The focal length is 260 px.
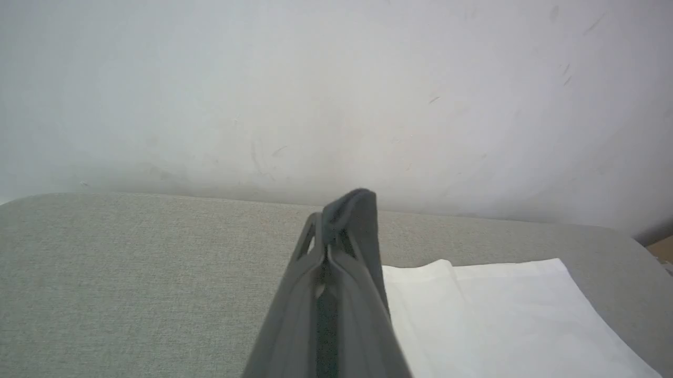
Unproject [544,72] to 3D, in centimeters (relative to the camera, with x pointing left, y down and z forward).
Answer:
(-26.5, -13.9, 31.3)

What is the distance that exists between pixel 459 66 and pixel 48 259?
0.488m

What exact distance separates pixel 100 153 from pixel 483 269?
61.4cm

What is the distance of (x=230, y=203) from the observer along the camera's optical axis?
1.118 feet

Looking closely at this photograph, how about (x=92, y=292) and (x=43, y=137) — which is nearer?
(x=92, y=292)

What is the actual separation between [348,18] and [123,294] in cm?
34.9

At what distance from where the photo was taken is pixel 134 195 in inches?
12.61

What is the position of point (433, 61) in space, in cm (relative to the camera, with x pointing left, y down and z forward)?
(-11.8, -14.4, 30.3)

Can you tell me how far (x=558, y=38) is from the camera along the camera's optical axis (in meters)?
0.282

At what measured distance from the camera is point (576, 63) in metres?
0.304

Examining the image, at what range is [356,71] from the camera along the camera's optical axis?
0.312m

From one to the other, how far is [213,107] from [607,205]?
2.615ft

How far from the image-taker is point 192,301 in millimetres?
243

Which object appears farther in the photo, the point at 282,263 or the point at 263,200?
the point at 263,200

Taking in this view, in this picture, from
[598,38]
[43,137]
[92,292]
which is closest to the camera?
[92,292]

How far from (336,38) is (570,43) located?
275 millimetres

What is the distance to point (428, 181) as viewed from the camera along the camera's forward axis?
47.4 cm

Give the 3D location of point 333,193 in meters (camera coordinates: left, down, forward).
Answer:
(0.001, 0.020, 0.491)

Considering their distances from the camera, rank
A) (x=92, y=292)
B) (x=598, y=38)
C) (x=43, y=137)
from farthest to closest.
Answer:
(x=43, y=137) > (x=598, y=38) > (x=92, y=292)

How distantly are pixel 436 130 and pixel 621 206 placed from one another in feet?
1.735

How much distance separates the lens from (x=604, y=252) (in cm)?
45.4

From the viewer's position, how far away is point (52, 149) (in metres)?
0.406

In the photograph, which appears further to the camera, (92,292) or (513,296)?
(513,296)
